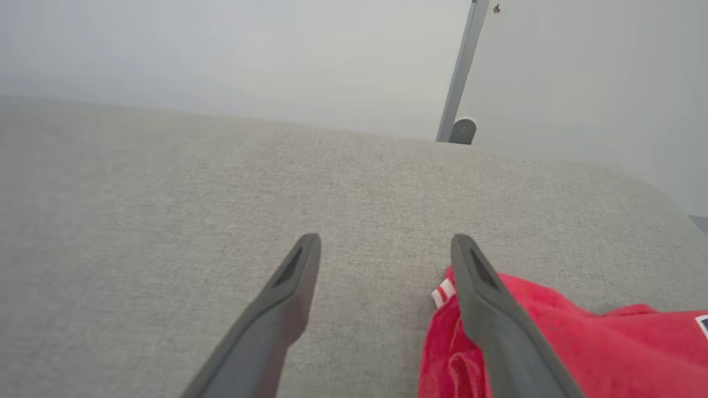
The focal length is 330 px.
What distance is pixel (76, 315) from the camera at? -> I'd say 19.7 centimetres.
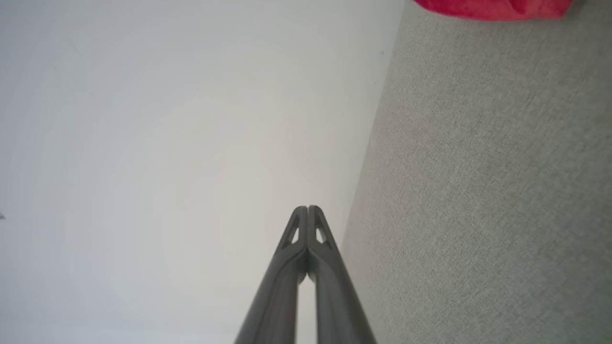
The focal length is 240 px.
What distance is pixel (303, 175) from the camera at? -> I'd say 65.7 centimetres.
